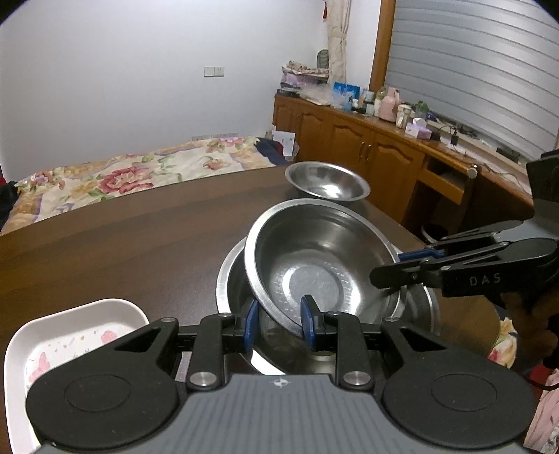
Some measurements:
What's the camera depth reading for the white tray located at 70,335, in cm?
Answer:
15.6 centimeters
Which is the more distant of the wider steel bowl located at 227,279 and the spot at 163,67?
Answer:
The spot at 163,67
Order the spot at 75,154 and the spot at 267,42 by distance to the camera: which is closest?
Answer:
The spot at 75,154
